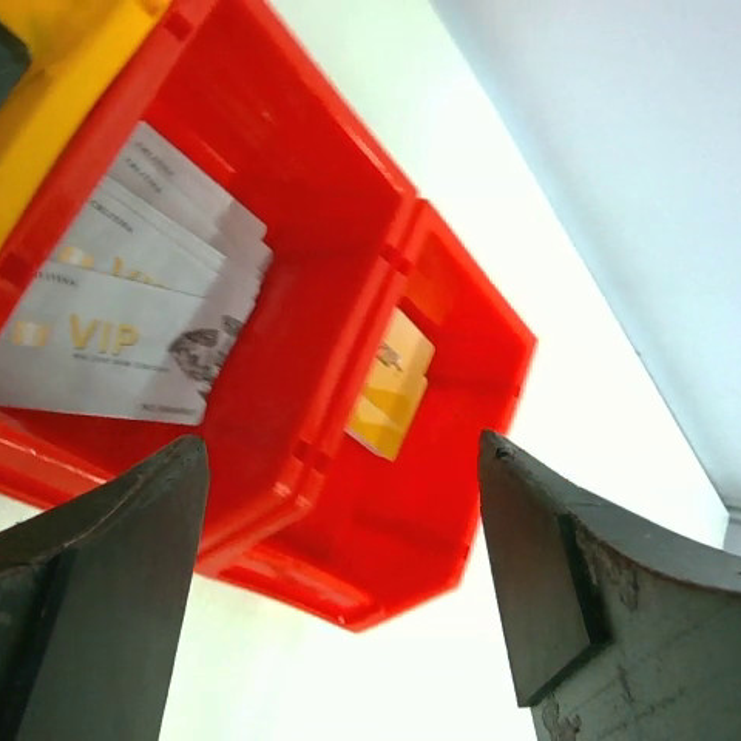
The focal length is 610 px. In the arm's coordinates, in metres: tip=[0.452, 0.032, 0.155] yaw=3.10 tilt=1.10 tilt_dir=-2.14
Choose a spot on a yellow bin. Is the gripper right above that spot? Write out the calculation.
Yellow bin: at (79, 42)
Where the gripper would land: (124, 423)
Gap right in the picture ≈ -0.040 m
Gap up in the picture ≈ 0.113 m
Picture right, in the arm's axes = (cos(yaw), sin(yaw)) = (cos(3.10), sin(3.10)) = (-0.999, 0.042)
Picture up, in the arm's axes = (-sin(yaw), cos(yaw)) = (-0.042, -0.999)
Move = gap right * picture right + gap up * picture up = -0.040 * (-0.999, 0.042) + 0.113 * (-0.042, -0.999) = (0.035, -0.115) m
Target = tip + move = (0.452, 0.032) + (0.035, -0.115) = (0.487, -0.083) m
Distance to move = sqrt(0.035^2 + (-0.115)^2) = 0.120 m
Lined up (within 0.02 m)? 0.120 >= 0.02, so no
